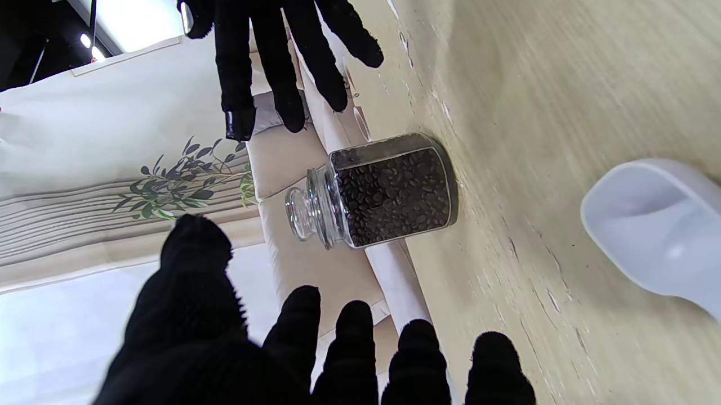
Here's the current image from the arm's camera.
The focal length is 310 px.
Pick the farther one: the scoop seen at <658, 225> or the jar seen at <388, 191>.
A. the jar
B. the scoop
A.
how far the scoop seen at <658, 225> from the jar seen at <388, 191>
A. 0.119 metres
B. 0.036 metres
C. 0.066 metres
D. 0.215 metres
D.
Could you estimate how far the spot at pixel <361, 171> is from the camera?
A. 0.311 metres
B. 0.579 metres
A.
Find the depth of the spot at pixel <283, 143>.
A. 0.369 metres
B. 0.854 metres
C. 0.561 metres
D. 0.242 metres
B.
